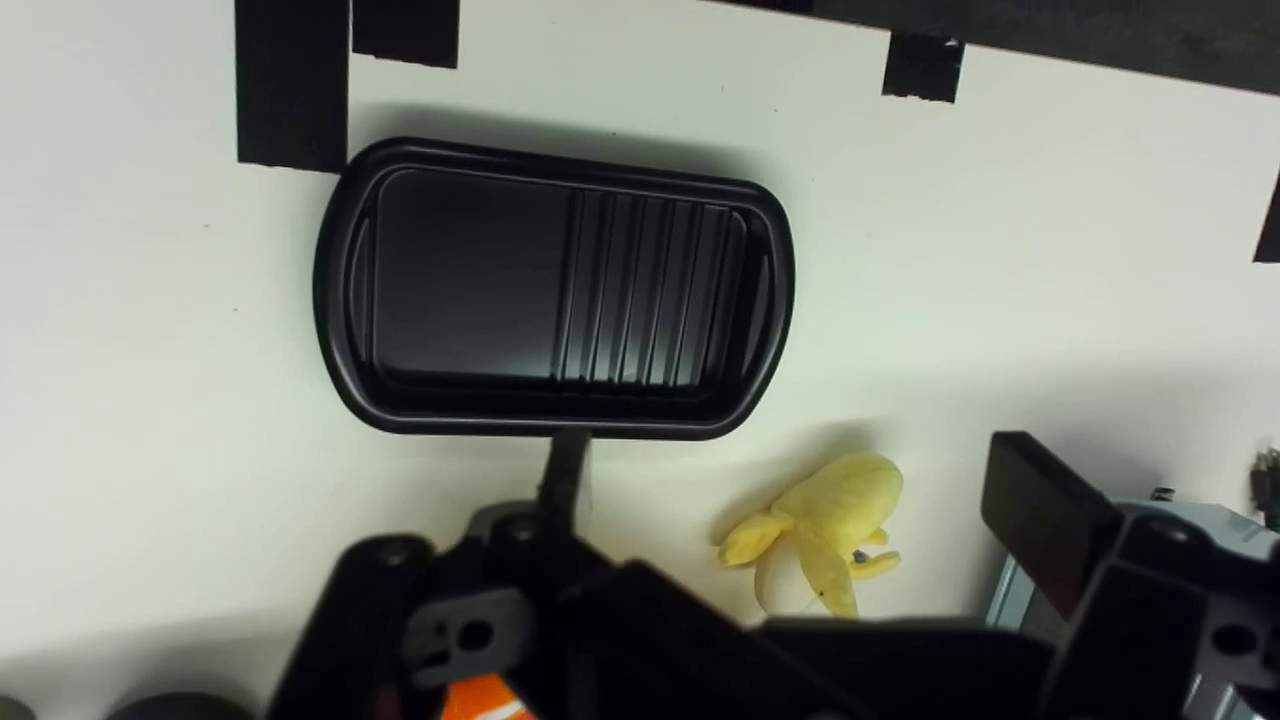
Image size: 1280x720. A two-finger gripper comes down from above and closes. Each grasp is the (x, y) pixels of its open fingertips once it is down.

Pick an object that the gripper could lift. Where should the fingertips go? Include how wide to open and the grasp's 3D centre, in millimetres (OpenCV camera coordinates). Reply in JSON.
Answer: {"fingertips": [[556, 428], [562, 378]], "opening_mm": 32, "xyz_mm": [-51, 24, 437]}

